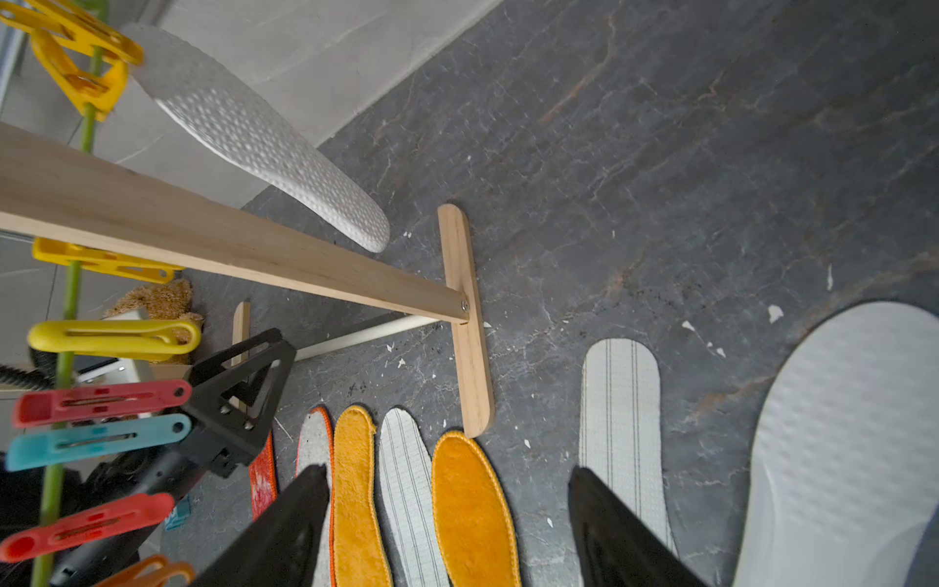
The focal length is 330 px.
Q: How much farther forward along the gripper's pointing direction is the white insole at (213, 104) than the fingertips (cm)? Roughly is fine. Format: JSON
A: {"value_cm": 21}
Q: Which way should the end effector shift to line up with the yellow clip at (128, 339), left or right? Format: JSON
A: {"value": "left"}
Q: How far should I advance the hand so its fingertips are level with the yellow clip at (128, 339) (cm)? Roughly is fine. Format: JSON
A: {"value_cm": 7}
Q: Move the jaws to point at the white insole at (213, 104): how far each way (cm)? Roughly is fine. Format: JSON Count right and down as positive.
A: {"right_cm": -18, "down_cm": -10}
